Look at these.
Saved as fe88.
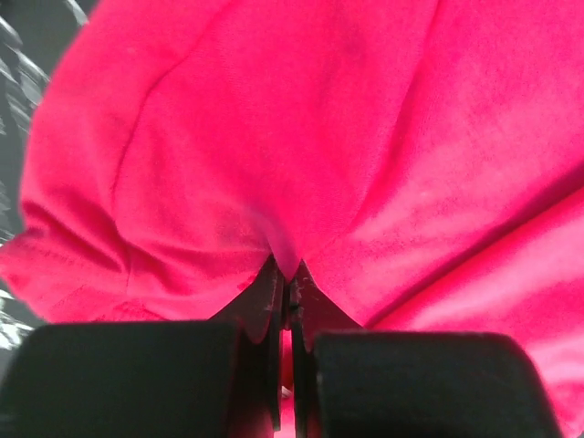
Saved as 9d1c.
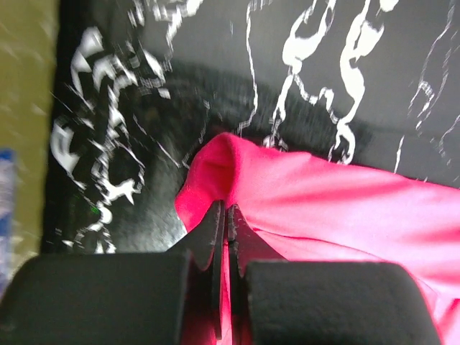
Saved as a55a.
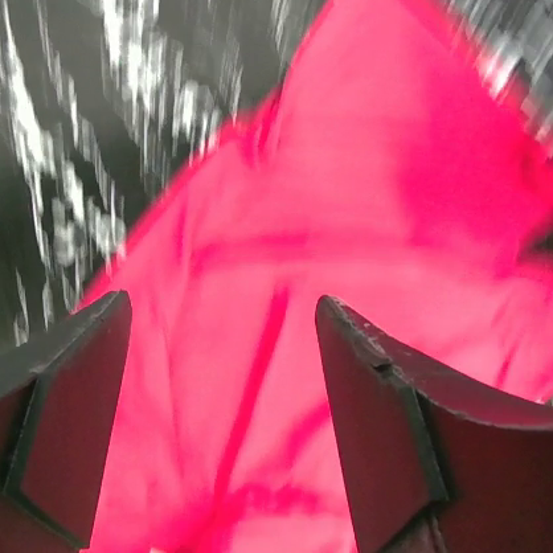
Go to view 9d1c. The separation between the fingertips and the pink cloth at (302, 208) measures 6.0 centimeters.
